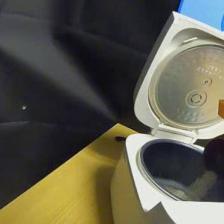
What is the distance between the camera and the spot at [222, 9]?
about 474 mm
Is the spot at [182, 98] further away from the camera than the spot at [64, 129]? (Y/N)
N
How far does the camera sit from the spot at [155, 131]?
about 482 mm
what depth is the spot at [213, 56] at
about 395 mm
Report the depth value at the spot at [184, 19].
about 346 mm
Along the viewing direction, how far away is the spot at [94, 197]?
about 454 mm
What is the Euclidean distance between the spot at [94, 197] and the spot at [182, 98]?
about 278 mm
